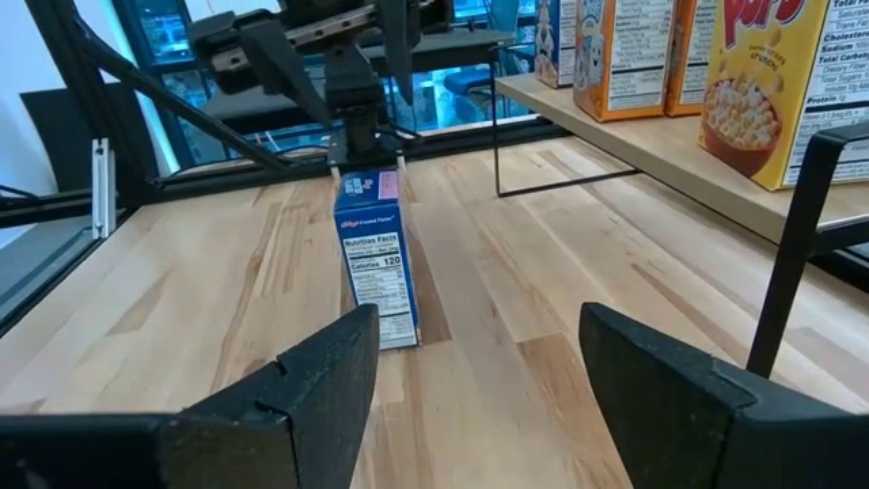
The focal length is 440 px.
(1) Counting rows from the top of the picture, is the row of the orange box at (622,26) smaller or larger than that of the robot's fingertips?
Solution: Smaller.
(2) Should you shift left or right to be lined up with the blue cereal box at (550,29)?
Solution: Right.
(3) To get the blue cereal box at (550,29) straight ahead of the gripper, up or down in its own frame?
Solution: Up.
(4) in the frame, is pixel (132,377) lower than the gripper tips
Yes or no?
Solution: Yes.
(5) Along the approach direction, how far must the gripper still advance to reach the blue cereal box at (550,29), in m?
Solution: Roughly 0.352 m.
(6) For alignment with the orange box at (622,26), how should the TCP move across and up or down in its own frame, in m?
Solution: 0.097 m right and 0.086 m up.
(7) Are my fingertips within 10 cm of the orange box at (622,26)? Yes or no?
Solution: No.
